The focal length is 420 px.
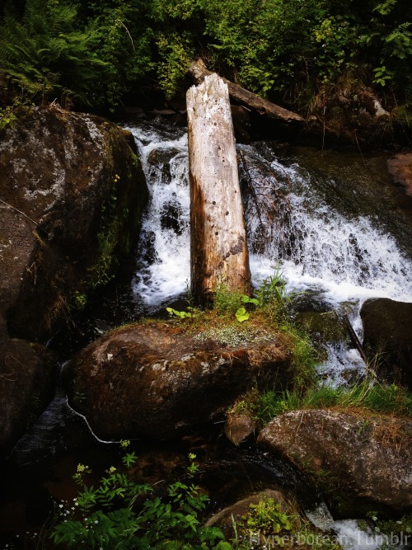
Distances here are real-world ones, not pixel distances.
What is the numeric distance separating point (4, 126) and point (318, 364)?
4857 mm

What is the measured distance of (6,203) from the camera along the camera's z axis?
5.05 m

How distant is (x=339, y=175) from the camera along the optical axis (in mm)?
8203

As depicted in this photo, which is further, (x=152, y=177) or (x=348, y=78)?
(x=348, y=78)

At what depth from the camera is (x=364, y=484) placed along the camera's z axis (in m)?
3.54

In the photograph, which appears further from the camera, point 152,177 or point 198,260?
point 152,177

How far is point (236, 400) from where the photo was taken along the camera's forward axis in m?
4.29

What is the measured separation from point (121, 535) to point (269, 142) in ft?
26.6

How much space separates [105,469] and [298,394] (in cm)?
205

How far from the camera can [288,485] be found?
12.2 feet

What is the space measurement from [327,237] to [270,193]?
49.5 inches

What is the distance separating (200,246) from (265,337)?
1.66 metres

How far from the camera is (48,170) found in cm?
543

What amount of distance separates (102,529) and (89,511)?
125cm

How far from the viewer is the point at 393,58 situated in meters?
8.62

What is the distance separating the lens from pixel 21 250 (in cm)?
480

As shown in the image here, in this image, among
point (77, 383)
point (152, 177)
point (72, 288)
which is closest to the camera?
point (77, 383)

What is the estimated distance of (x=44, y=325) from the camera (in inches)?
196

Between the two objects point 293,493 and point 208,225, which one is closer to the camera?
point 293,493

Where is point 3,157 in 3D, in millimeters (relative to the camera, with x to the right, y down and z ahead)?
(-2517, -1456, 5277)

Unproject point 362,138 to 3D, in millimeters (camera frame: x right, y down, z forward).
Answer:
(3327, -2897, 9039)

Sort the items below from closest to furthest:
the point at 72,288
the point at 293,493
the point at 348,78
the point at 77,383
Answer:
the point at 293,493, the point at 77,383, the point at 72,288, the point at 348,78

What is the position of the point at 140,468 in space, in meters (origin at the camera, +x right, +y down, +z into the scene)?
(-0.60, 1.77, 3.87)
